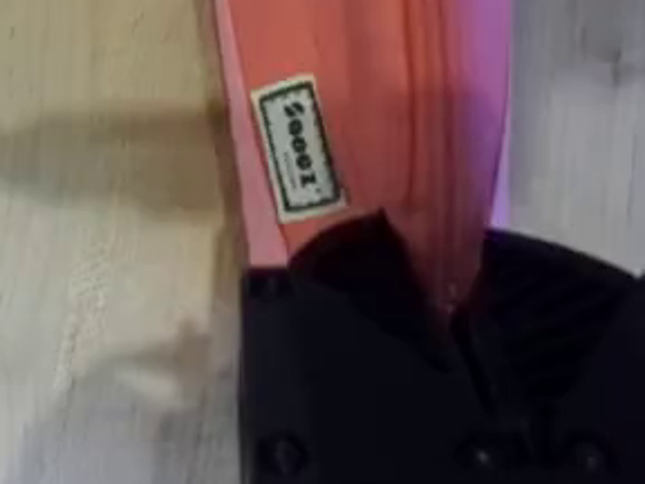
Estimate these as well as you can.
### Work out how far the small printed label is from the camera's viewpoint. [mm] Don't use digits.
Two hundred eight millimetres

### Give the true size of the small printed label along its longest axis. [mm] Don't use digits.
Thirty-five millimetres

